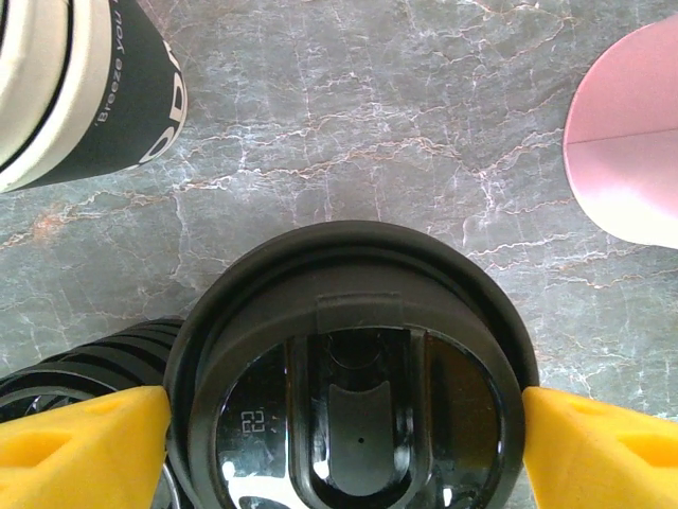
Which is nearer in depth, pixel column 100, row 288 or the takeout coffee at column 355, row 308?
the takeout coffee at column 355, row 308
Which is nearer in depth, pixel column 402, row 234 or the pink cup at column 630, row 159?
pixel column 402, row 234
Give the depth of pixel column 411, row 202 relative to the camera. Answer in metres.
0.200 m
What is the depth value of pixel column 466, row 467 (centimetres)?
8.8 cm
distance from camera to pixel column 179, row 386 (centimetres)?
9.5 cm
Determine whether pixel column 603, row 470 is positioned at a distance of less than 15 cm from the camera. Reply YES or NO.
YES
